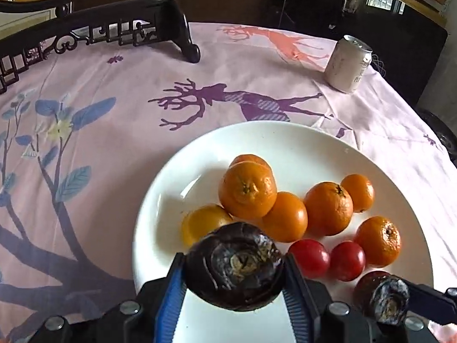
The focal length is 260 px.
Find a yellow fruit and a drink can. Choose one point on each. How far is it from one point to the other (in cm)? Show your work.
Yellow fruit: at (208, 218), depth ≈ 17.0 cm
Drink can: at (350, 59), depth ≈ 34.6 cm
Offset in the image plane ≈ 30.5 cm
Depth offset = 34.6 − 17.0 = 17.6 cm
Straight-line distance = √(offset in the image plane² + depth offset²) = √(30.5² + 17.6²) = 35.2 cm
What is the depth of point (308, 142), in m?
0.256
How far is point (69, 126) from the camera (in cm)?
24.2
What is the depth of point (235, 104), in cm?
30.6
